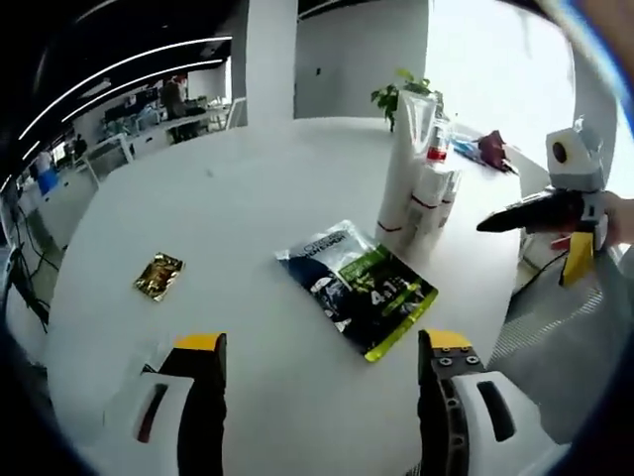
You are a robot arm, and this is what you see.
The distance of the white table @ [228, 198] from the potted plant @ [387, 100] is about 90.1 centimetres.
The vector from the red collar @ [437, 151] to the small gold packet @ [158, 275] has a length of 37.2 centimetres.
A straight line from the tall white tube @ [408, 139] to the surface at [211, 97] would be 567.6 centimetres long.
The depth of the small gold packet @ [158, 275] minus the depth of the tall white tube @ [408, 139] comes out to 3.0 centimetres.
Comparing how far the red collar @ [437, 151] and the white table @ [228, 198] are from the camera, the nearer is the red collar.
Of the surface at [281, 284] and the potted plant @ [387, 100], the one nearer the lens is the surface at [281, 284].
The camera sees the surface at [355, 253] at a depth of 25.1 centimetres.
For the surface at [271, 91] versus the surface at [227, 164], closer to the camera is the surface at [227, 164].
